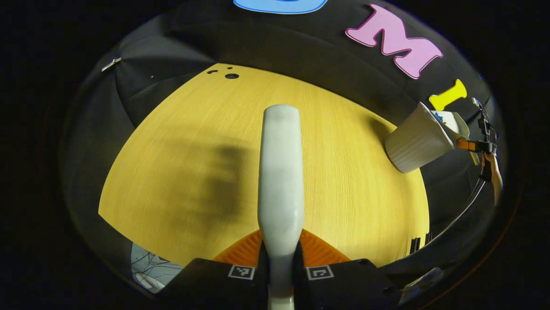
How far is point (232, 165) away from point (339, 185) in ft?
0.778

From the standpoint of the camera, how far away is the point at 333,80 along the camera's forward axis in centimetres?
51.5

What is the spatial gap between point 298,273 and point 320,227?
21.0 centimetres

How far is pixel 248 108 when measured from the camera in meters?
0.397

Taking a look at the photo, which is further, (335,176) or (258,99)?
(258,99)

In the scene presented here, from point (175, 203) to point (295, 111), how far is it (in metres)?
0.256

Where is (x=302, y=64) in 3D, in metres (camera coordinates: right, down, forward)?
(0.106, -0.413, 0.488)

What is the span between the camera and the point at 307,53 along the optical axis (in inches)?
16.48

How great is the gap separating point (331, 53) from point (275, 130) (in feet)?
1.668

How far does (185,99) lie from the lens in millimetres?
371

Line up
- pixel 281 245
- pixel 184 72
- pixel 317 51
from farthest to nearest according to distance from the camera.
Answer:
pixel 184 72
pixel 317 51
pixel 281 245

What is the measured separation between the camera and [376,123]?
0.529m

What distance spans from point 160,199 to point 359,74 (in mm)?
739

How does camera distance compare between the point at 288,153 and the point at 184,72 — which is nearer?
the point at 288,153

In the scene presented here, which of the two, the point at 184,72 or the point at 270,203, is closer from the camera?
the point at 270,203

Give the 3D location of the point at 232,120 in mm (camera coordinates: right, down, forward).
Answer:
(-106, -99, 355)

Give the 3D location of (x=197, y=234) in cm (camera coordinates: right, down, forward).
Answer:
(-13.2, 14.8, 19.0)

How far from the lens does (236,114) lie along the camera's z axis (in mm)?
370

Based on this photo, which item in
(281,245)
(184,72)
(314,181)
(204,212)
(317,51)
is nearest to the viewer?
(281,245)

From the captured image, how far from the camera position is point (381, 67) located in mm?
355

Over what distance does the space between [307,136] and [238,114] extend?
19.6cm

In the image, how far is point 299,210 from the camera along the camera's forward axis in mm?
97

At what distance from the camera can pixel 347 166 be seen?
1.129ft
